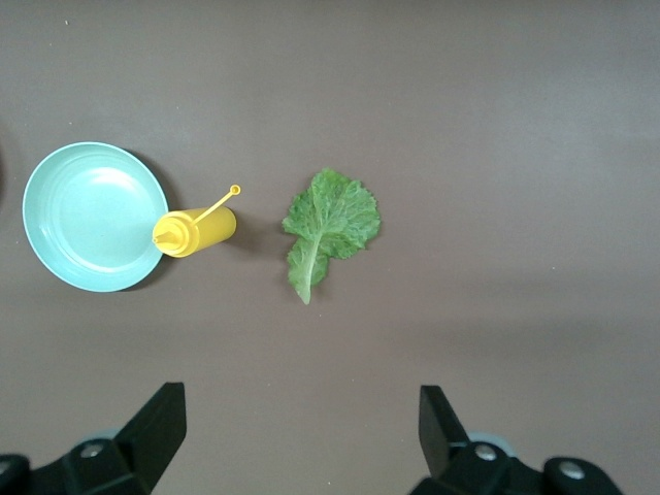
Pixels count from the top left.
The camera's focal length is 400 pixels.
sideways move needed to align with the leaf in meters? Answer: Right by 0.016 m.
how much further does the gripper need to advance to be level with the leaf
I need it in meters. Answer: 0.366 m.
